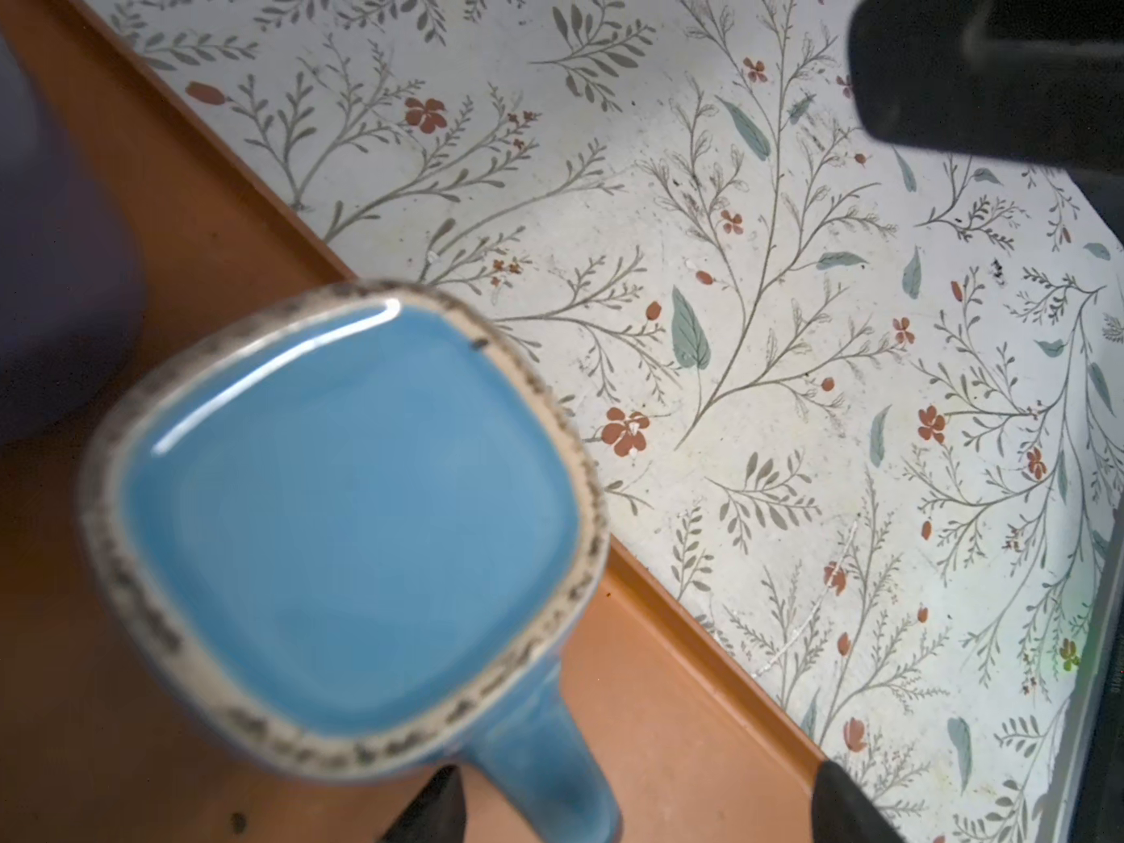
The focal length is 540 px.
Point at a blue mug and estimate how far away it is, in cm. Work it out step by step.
Position in the image: (348, 519)
Opposite edges: (333, 286), (354, 781)
Size in pixels = √((354 − 333)² + (781 − 286)²) = 495 px
Physical size ≈ 5.3 cm
Distance from the camera = focal length × physical size / size in pixels = 540 × 5.3 / 495 = 5.8 cm
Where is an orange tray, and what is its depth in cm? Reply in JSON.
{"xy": [30, 797], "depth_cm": 11.9}
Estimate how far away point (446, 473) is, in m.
0.07
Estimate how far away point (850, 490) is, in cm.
23.7
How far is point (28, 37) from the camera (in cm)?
14.7
